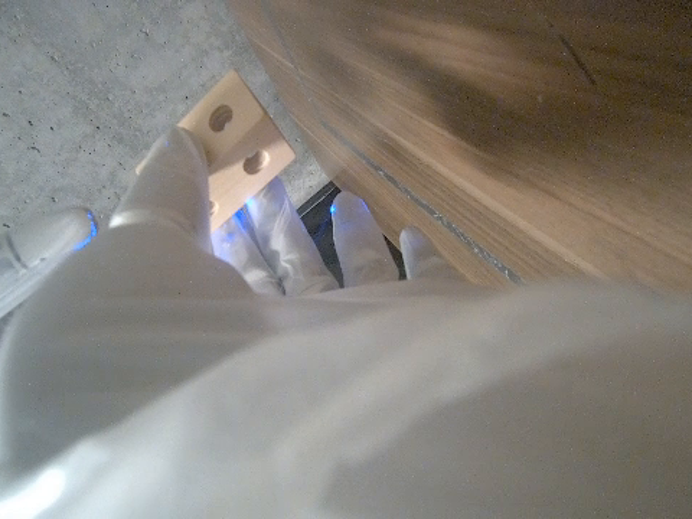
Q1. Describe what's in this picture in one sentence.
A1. A hand-like gripper with a pale covering holds a small wooden block with round holes, next to a brown wood-grain surface and a speckled grey surface.

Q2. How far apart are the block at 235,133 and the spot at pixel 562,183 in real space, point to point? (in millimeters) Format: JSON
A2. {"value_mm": 162}

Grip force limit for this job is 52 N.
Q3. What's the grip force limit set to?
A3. 52 N

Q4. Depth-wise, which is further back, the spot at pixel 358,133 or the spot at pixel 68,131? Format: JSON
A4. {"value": "spot at pixel 68,131"}

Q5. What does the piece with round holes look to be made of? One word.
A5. Wood

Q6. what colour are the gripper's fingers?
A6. White or pale grey

